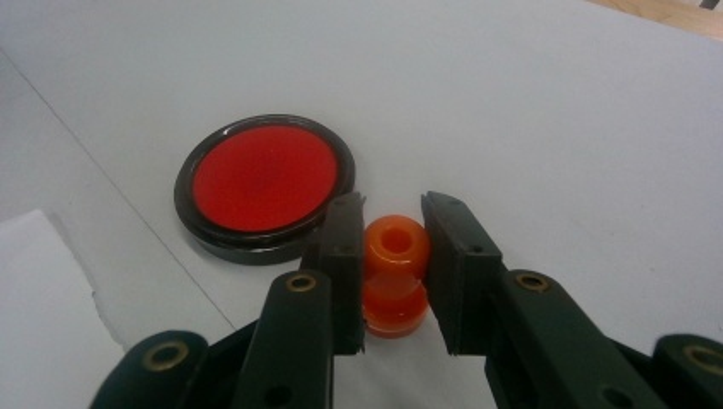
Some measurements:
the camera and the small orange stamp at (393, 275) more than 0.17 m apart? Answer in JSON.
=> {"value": false}
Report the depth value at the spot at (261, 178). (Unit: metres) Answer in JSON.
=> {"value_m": 0.141}
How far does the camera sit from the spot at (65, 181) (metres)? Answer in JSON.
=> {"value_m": 0.159}
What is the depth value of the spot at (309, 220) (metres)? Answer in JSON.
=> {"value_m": 0.129}
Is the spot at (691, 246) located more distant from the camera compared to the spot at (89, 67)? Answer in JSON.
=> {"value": false}
